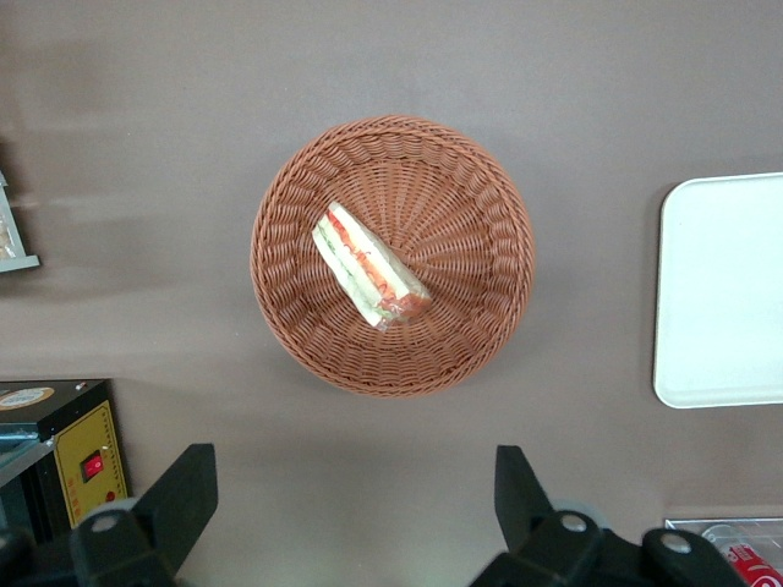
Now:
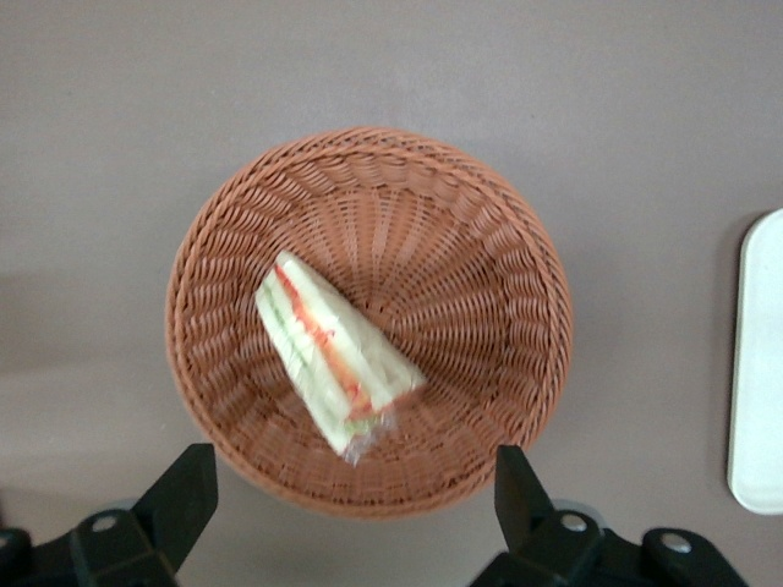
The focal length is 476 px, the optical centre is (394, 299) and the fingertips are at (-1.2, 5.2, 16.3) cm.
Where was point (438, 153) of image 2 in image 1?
[443, 134]
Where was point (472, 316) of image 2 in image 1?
[466, 253]
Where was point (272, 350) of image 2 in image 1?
[321, 274]
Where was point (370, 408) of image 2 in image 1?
[394, 298]
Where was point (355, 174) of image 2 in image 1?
[385, 148]
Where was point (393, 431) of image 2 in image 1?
[406, 339]
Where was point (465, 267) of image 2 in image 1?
[461, 217]
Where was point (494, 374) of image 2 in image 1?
[481, 297]
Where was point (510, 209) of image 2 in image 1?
[492, 173]
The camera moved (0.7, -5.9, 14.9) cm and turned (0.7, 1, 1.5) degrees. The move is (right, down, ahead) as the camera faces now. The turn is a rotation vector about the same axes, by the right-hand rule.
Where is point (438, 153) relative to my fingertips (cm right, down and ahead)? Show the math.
In image 1: (443, 134)
Lens distortion: small, but the point shifts too little to triangulate reliably
Estimated depth: about 30.8 cm
Right of the camera = (x - centre x) * depth / focal length = (438 - 394) * 30.8 / 476 = 2.8 cm
Down from the camera = (y - centre y) * depth / focal length = (153 - 299) * 30.8 / 476 = -9.4 cm
From the fingertips = (right, down, depth) - fingertips = (2.8, -9.4, 30.8) - (-1.2, 5.2, 16.3) = (4.0, -14.6, 14.5) cm
Would closing now pinch that exact spot? no
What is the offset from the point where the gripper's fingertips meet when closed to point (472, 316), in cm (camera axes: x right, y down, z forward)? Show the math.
In image 1: (466, 253)
Lens distortion: small
Corrected for the turn = (466, 253) rotated by (-0.7, -1, -1.5) degrees = (456, 257)
Disparity in y = 257 - 316 = -59 px
Pixels from centre = 257 - 299 = -42 px
Depth = (focal length * move down - pixels from centre * move ahead) / disparity = (476 * (-5.9) - (-42) * 14.9) / (-59) = (-2808.4 - (-625.8)) / (-59) = -2182.6 / (-59) = 37.0 cm
Right of the camera = (x - centre x) * depth / focal length = (472 - 394) * 37.0 / 476 = 6.1 cm
Down from the camera = (y - centre y) * depth / focal length = (316 - 299) * 37.0 / 476 = 1.3 cm
From the fingertips = (right, down, depth) - fingertips = (6.1, 1.3, 37.0) - (-1.2, 5.2, 16.3) = (7.3, -3.9, 20.7) cm
Would closing now pinch that exact spot? no
